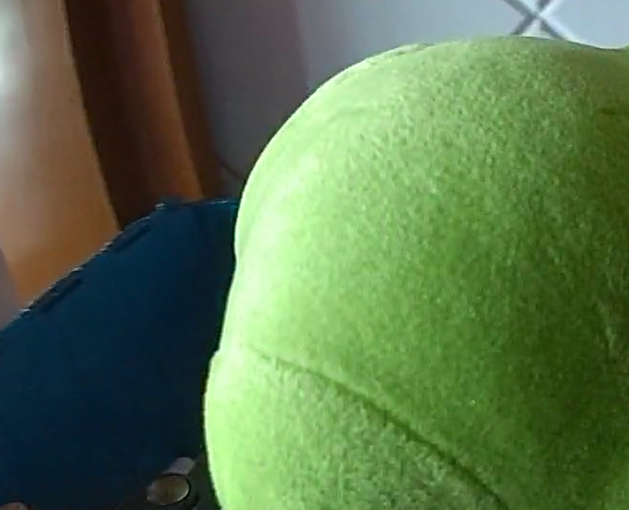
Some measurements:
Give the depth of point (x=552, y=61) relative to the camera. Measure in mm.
~81 mm
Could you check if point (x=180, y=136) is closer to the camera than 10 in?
nope
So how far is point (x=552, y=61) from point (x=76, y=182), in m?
~0.79 m
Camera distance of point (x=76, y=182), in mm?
~767 mm
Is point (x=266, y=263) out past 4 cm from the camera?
yep
